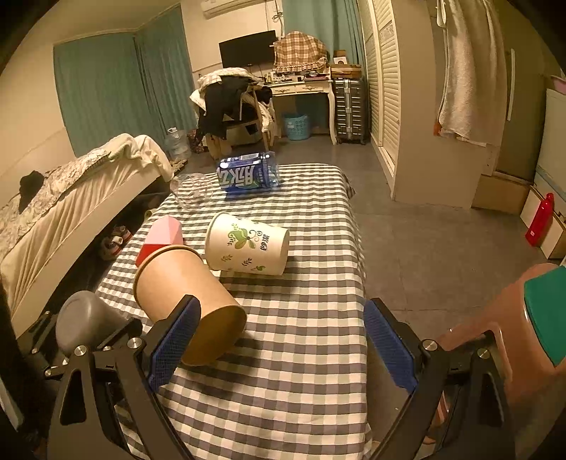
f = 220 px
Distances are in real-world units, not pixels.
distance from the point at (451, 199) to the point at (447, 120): 0.512 meters.
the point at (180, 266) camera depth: 0.173 meters.
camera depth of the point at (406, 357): 0.064 meters.
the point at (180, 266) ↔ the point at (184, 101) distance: 3.409 meters.
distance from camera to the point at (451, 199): 1.059 meters.
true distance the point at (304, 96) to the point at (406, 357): 2.645 meters.
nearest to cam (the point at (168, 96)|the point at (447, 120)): The point at (447, 120).
